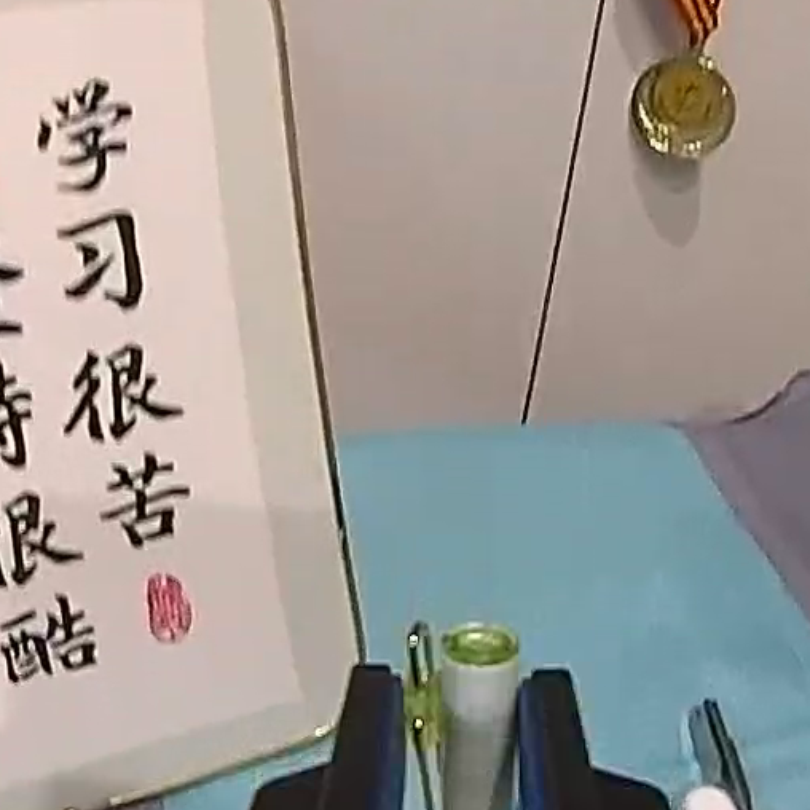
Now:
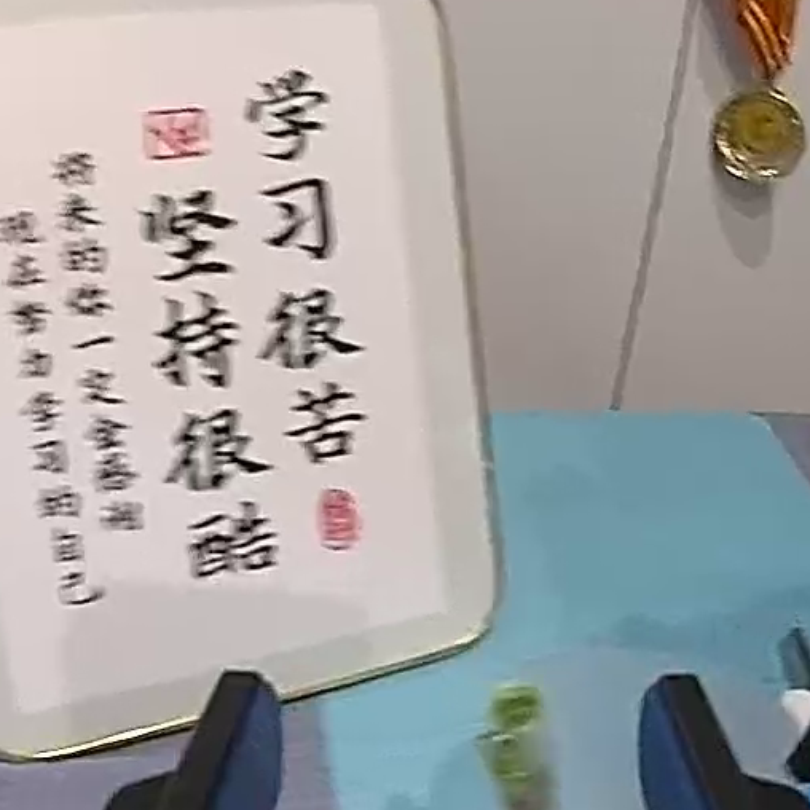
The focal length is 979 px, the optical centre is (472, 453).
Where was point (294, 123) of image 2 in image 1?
[93, 147]
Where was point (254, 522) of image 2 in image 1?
[70, 617]
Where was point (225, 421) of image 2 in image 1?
[27, 506]
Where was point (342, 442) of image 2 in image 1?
[165, 521]
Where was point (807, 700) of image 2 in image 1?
[720, 799]
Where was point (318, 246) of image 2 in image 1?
[125, 294]
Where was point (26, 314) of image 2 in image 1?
out of view
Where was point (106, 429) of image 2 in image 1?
out of view
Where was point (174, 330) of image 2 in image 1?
out of view
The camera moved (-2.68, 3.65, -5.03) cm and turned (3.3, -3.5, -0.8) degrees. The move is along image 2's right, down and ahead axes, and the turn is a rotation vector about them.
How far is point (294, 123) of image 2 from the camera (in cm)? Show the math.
Match in image 1: (93, 147)
Lens distortion: too large to triangulate
Estimated depth ~ 29.2 cm
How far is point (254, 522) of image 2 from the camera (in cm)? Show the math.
Match in image 1: (70, 617)
Lens distortion: too large to triangulate
Estimated depth ~ 30.4 cm
